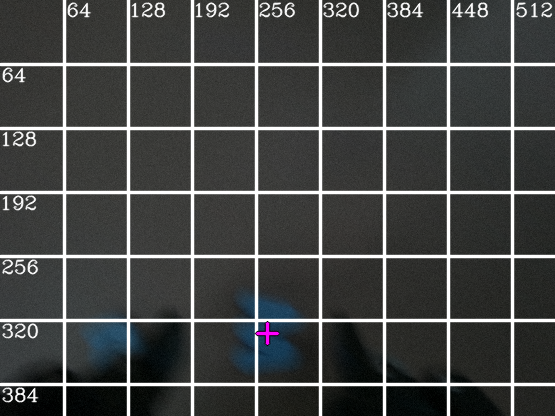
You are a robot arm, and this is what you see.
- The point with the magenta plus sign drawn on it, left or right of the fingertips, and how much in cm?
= 0.4 to the right
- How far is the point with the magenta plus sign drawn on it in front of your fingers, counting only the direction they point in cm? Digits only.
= 1.2
